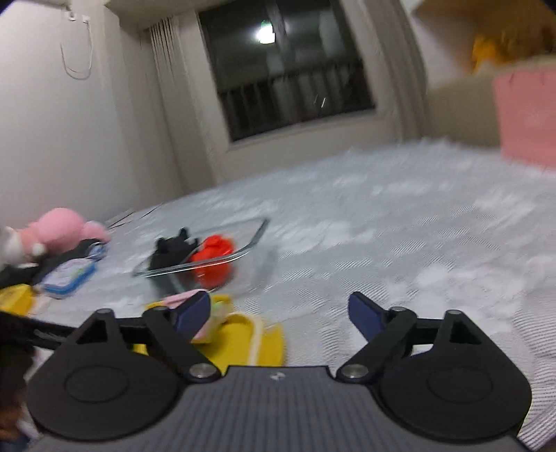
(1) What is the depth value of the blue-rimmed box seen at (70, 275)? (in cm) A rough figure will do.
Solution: around 47cm
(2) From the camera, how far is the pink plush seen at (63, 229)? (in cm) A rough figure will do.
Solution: around 73cm
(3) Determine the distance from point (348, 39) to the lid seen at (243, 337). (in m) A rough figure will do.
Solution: around 2.56m
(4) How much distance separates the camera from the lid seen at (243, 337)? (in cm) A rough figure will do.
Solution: around 22cm
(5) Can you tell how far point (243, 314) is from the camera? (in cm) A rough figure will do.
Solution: around 24cm
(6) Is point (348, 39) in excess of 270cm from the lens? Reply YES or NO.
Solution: NO
